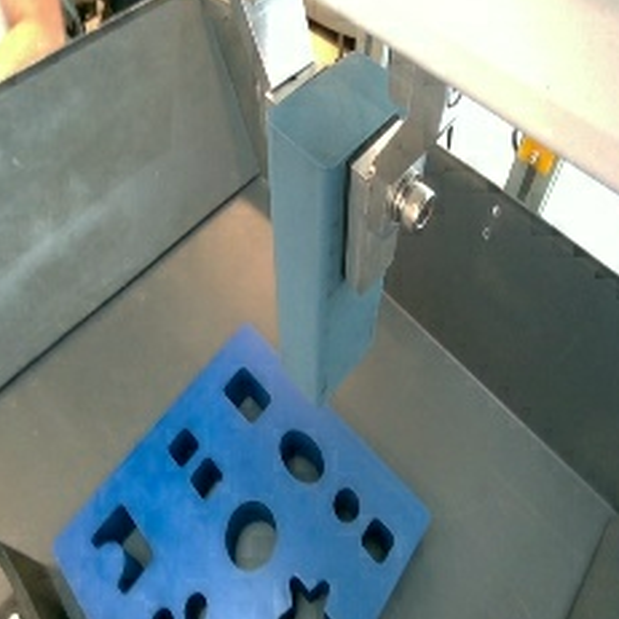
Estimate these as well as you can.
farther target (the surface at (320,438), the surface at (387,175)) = surface at (320,438)
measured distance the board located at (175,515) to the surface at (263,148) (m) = 0.388
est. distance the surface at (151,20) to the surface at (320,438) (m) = 0.448
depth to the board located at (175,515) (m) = 0.351
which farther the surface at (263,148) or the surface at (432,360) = surface at (263,148)
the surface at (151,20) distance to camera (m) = 0.533
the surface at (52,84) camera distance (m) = 0.479
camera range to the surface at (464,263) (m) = 0.424
